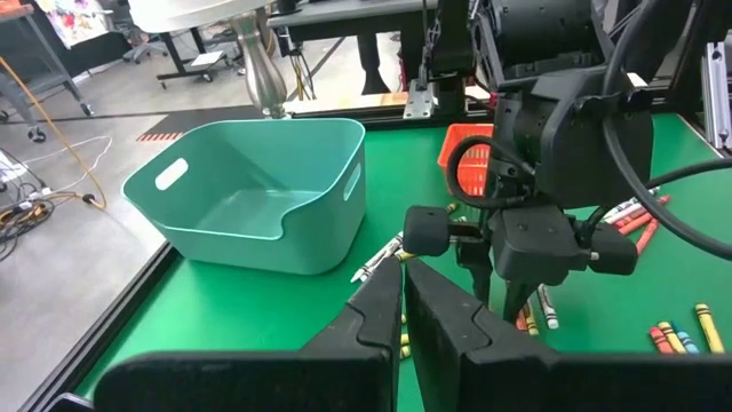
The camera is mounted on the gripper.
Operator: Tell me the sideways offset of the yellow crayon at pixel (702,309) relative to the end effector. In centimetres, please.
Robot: Right by 28.0 cm
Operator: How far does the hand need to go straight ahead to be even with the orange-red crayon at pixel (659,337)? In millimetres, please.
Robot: Approx. 158 mm
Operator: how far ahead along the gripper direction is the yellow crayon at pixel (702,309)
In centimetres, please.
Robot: Approx. 17.6 cm
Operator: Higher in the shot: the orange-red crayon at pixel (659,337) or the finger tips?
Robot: The finger tips
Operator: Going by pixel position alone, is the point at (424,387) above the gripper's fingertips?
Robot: No
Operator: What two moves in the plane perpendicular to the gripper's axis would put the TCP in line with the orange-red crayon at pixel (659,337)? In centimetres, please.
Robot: Right by 23.4 cm and down by 15.1 cm
